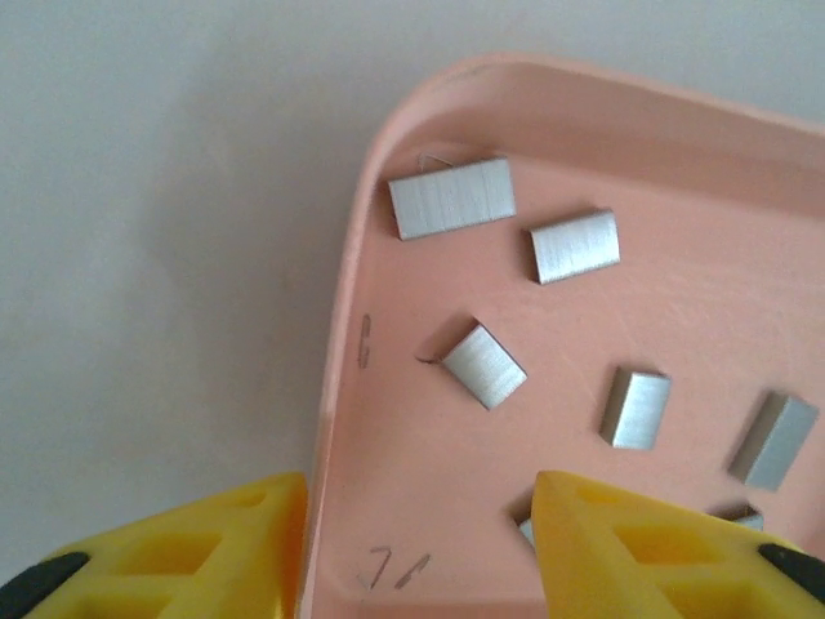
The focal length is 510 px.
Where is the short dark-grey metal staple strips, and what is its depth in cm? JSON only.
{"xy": [485, 365], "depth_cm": 11.9}
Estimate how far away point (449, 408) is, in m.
0.12
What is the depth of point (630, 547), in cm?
7.0
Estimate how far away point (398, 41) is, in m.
0.10
